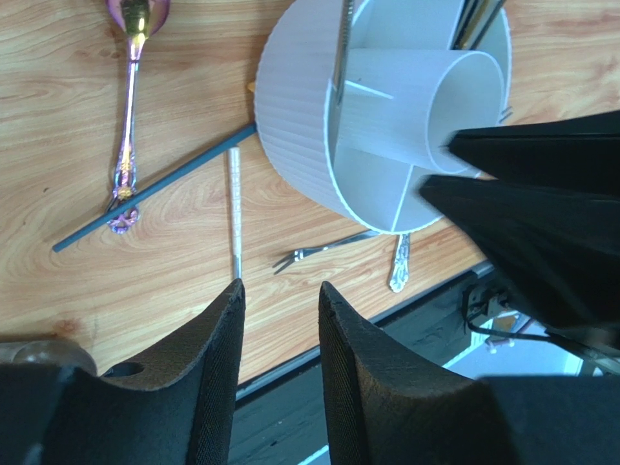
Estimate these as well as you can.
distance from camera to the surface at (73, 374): 0.033 meters
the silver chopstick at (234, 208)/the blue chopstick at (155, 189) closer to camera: the blue chopstick
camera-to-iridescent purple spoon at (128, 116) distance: 0.229 meters
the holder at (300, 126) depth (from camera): 0.220 meters
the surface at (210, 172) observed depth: 0.279 meters
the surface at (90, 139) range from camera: 0.229 meters
